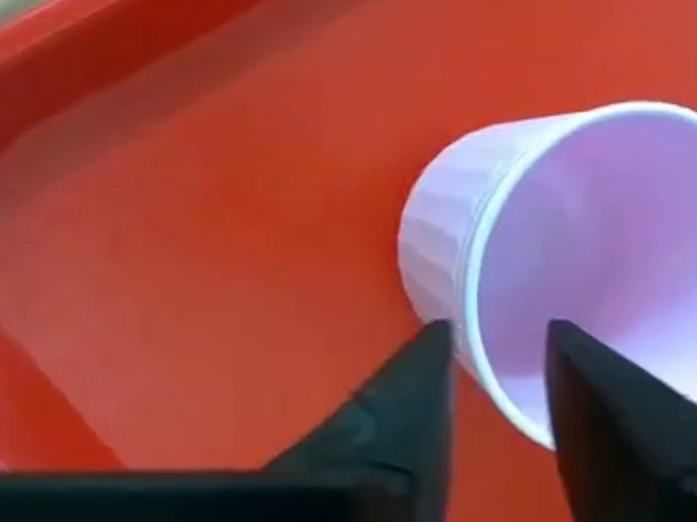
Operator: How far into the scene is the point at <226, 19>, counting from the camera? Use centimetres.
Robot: approximately 20.3 centimetres
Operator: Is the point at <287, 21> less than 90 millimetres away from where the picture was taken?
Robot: no
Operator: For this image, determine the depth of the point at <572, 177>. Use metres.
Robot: approximately 0.206 metres
